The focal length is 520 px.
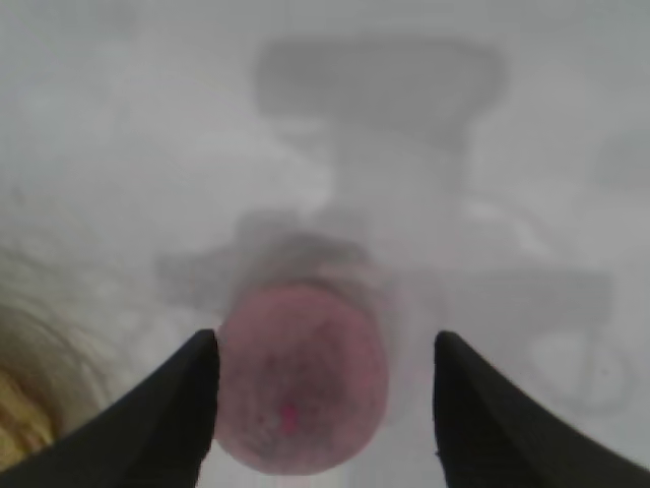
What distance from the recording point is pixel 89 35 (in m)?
0.170

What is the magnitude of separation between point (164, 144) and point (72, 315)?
0.240 feet

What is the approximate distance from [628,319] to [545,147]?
62mm

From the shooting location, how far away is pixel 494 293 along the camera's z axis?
0.561 feet

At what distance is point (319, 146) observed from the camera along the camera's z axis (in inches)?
6.58

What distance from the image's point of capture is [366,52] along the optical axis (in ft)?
0.524

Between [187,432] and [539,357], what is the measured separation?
12.3 centimetres

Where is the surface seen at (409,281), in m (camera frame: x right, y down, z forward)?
(0.027, 0.016, 0.173)

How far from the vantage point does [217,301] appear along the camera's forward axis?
182mm

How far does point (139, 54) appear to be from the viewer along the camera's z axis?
169mm

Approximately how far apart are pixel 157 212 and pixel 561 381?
0.147m

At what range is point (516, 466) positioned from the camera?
77 millimetres

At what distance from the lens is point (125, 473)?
68mm

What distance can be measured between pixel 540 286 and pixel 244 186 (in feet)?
0.334

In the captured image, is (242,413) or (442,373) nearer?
(442,373)

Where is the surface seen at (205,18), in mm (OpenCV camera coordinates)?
(-38, -67, 164)

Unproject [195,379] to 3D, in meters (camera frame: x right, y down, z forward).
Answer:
(-0.025, 0.028, 0.100)

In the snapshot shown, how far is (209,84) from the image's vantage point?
0.168 meters

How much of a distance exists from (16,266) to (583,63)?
0.200m

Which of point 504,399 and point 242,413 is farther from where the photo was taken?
point 242,413

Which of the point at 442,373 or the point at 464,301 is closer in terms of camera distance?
the point at 442,373
